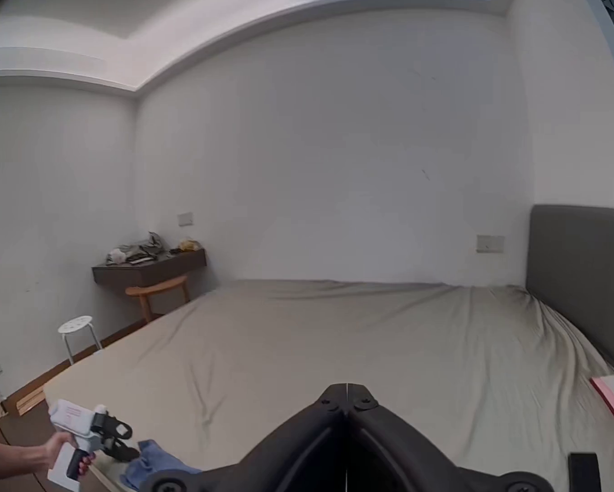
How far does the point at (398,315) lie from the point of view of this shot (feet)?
3.3 ft
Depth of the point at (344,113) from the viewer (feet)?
4.7 ft
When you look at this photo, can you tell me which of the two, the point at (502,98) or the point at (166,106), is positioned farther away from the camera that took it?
the point at (166,106)
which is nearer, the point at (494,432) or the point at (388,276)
the point at (494,432)
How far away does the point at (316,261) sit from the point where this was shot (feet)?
5.4 ft
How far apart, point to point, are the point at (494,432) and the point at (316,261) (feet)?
4.5 ft
